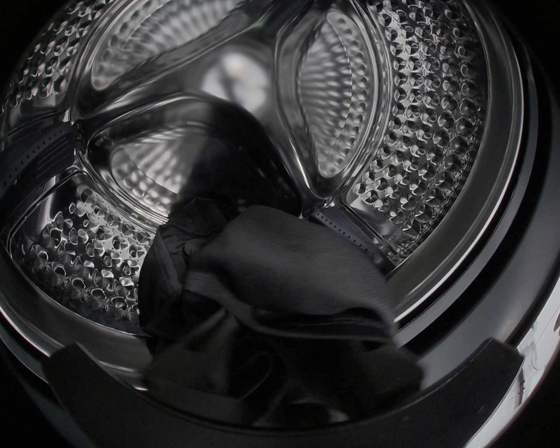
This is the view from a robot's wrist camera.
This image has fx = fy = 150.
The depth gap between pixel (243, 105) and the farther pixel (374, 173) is 9.8 centimetres.
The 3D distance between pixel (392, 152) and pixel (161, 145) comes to 35.2 centimetres.
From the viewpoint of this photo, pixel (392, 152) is 20.5 centimetres away.
